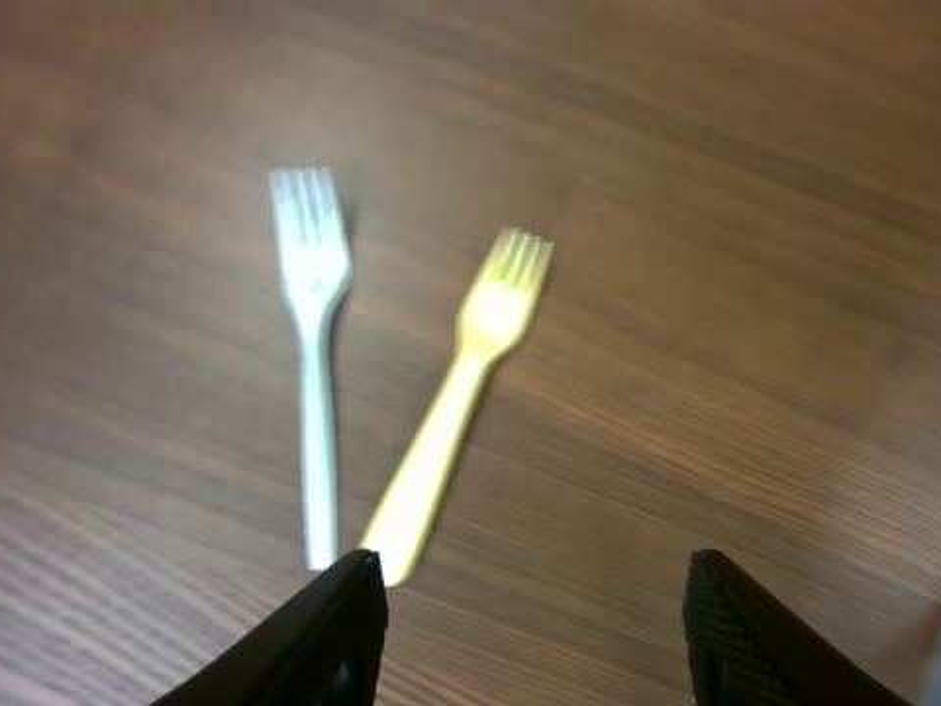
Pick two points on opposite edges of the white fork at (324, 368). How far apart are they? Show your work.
Physical span: about 14.6 cm
Endpoints: (305, 169), (337, 499)
Span in the image = sqrt((337 - 305)^2 + (499 - 169)^2) = 332 px
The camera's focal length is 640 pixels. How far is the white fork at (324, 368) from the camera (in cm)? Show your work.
Depth = focal length * physical span / span in the image = 640 * 14.6 / 332 = 28.1 cm
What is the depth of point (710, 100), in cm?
29.3
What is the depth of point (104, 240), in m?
0.277
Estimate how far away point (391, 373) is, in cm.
27.7
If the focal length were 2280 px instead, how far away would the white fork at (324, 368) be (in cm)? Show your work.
Depth = focal length * physical span / span in the image = 2280 * 14.6 / 332 = 100.3 cm
